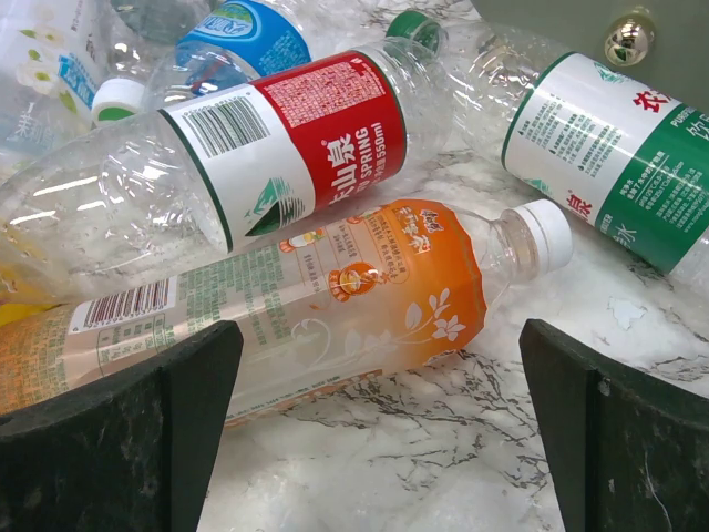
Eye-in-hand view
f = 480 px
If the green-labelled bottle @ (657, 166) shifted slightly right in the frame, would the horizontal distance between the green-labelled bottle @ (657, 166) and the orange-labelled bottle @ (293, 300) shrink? no
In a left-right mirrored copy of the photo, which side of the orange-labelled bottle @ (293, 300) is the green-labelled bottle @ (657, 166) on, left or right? left
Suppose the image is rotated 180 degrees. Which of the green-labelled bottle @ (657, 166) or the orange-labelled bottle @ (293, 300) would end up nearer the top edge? the orange-labelled bottle
